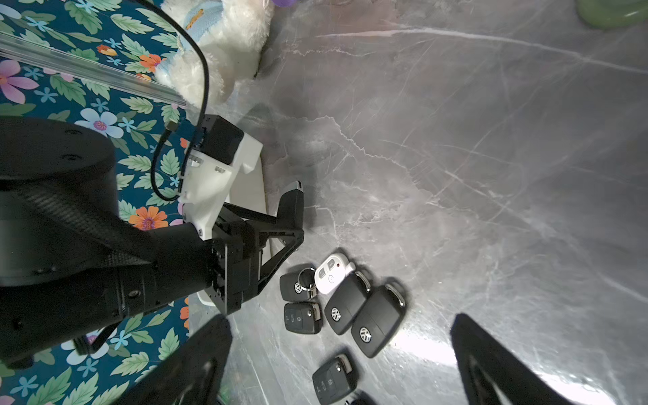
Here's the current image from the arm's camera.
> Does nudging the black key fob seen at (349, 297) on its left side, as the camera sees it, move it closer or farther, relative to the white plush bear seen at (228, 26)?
Farther
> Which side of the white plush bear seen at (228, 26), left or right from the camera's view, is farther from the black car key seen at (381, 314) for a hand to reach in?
Left
